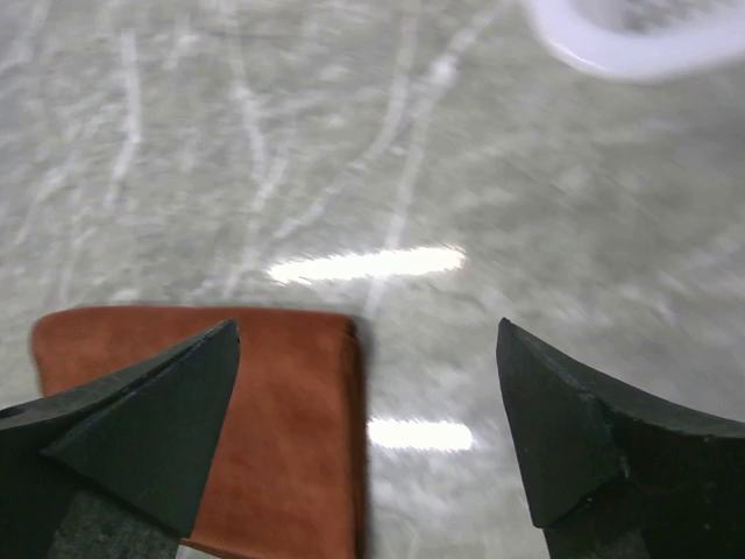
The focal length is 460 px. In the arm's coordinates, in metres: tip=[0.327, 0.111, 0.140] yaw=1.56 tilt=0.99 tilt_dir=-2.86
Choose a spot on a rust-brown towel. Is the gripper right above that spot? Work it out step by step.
Rust-brown towel: pixel (285, 483)
Where the gripper would land: (463, 319)
Gap right in the image ≈ -0.119 m
Gap up in the image ≈ -0.111 m
Image right, in the arm's axes = (cos(yaw), sin(yaw)) = (cos(1.56), sin(1.56)) = (0.011, 1.000)
Image up, in the arm's axes = (-sin(yaw), cos(yaw)) = (-1.000, 0.011)
Move = gap right × image right + gap up × image up = -0.119 × (0.011, 1.000) + (-0.111) × (-1.000, 0.011) = (0.110, -0.120) m
New position = tip + move = (0.327, 0.111) + (0.110, -0.120) = (0.437, -0.009) m
Length of the move = √(0.110² + (-0.120)²) = 0.163 m
Lined up (within 0.02 m)? 0.163 ≥ 0.02, so no
